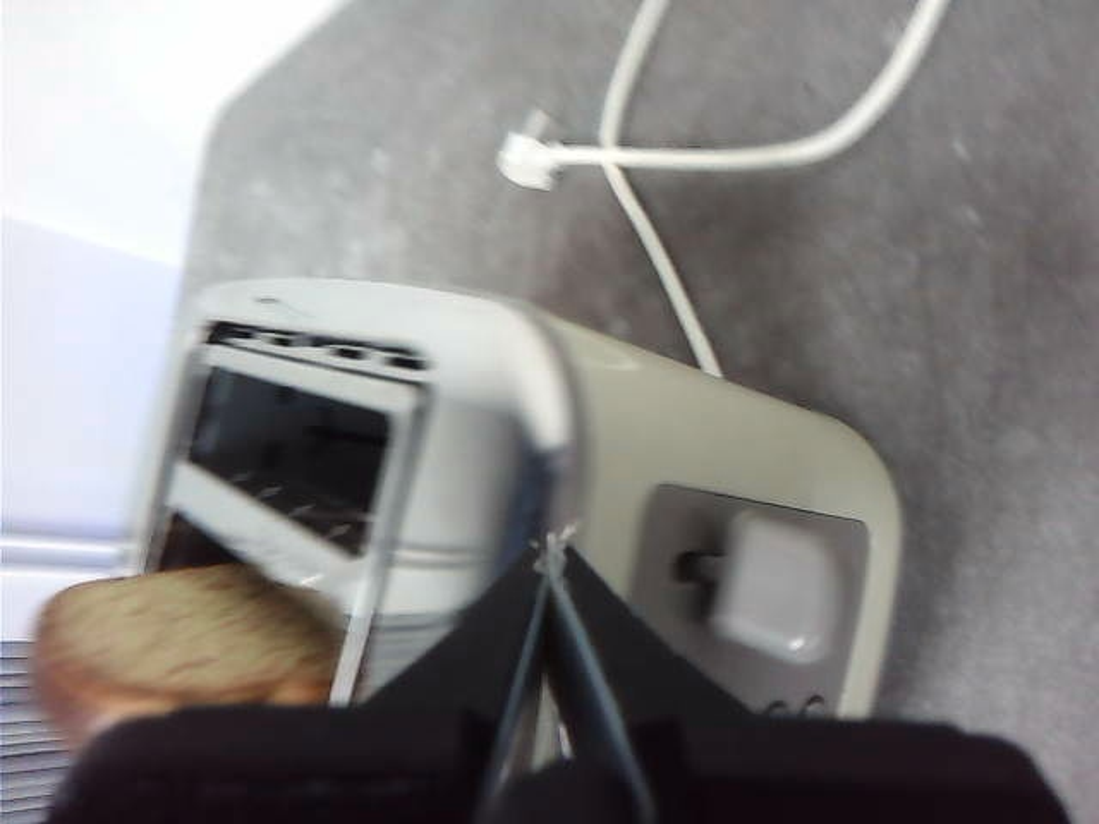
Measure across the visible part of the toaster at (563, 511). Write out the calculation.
Actual size: about 26.6 cm
Opposite edges: (144, 473), (898, 542)
Size in pixels = sqrt((898 - 144)^2 + (542 - 473)^2) = 757 px
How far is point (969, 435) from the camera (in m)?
0.261
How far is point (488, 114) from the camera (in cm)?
49.5
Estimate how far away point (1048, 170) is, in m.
0.257
